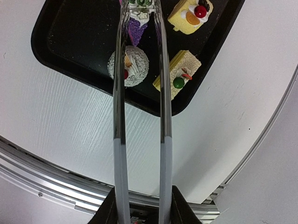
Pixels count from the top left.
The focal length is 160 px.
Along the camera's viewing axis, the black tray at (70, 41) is 7.5 inches out.
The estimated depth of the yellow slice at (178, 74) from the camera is 7.6 inches.
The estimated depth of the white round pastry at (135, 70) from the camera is 7.4 inches.
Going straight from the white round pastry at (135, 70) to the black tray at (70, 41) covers 4.1 inches.
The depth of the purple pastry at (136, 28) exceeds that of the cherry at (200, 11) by 1.0 inches.
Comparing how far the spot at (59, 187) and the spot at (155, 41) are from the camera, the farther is the spot at (59, 187).
